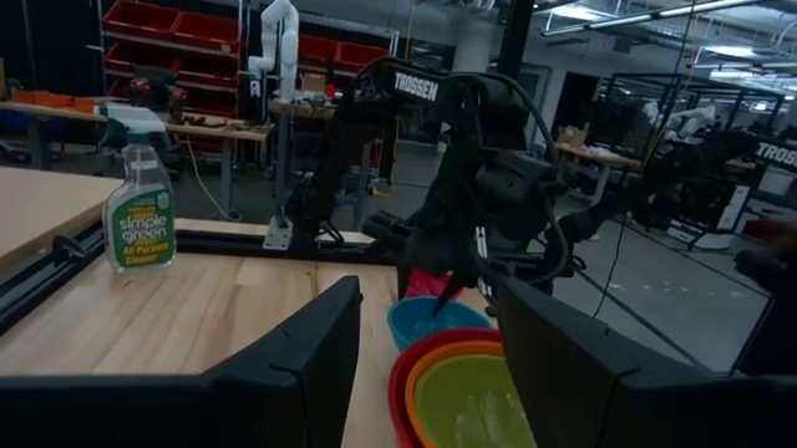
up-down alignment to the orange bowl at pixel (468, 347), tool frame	down 24.0 centimeters
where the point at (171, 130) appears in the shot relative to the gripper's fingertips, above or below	above
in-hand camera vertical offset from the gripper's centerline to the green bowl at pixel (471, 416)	down 27.9 centimeters
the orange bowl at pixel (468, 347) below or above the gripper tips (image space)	below
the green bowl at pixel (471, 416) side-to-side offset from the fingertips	right 6.3 centimeters
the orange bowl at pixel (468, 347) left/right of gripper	right
